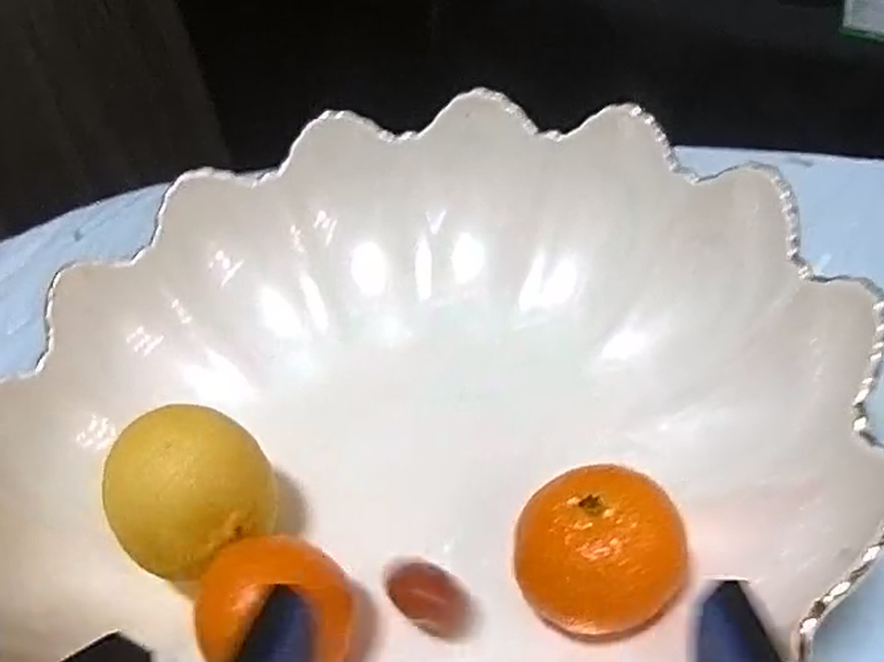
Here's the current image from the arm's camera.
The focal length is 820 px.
* **the small orange fruit seen at column 597, row 538 breadth:** 0.046 meters
* **the white scalloped bowl seen at column 443, row 317 depth (from camera):** 0.312 meters
* **distance the small orange fruit seen at column 597, row 538 to the white scalloped bowl seen at column 443, row 317:** 0.134 meters
* **the small orange fruit seen at column 597, row 538 distance from lens:** 0.205 meters
